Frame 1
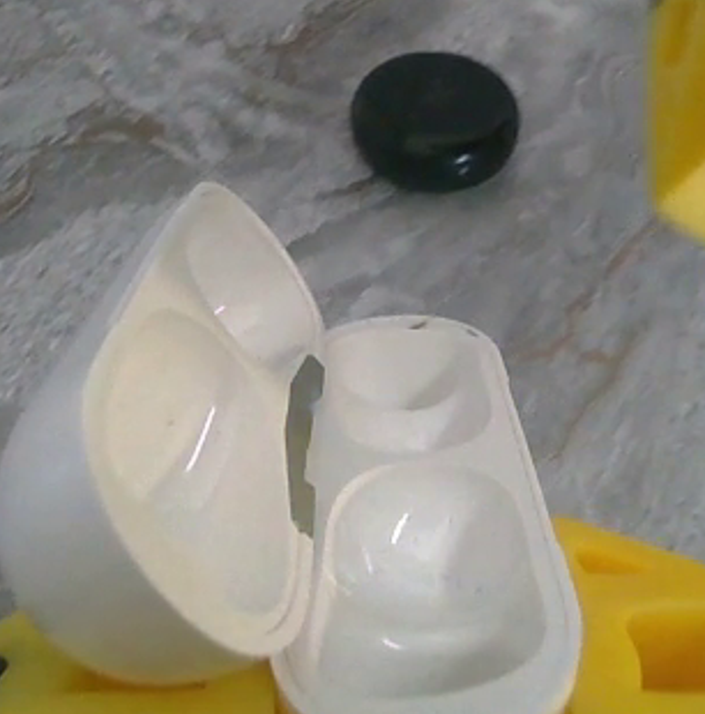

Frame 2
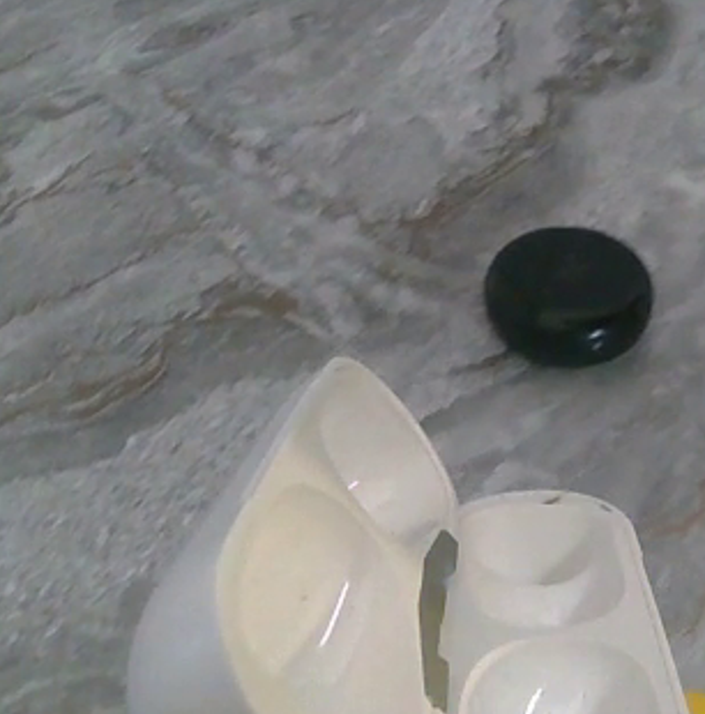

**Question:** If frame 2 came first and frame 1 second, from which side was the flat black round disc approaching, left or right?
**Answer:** right

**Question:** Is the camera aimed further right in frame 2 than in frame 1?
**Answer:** no

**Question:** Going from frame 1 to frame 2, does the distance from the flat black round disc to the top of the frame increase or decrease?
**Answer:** increase

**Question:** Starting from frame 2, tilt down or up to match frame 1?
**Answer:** down

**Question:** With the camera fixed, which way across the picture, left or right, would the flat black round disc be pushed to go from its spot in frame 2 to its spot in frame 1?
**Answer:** left

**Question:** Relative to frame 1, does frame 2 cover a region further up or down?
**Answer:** up

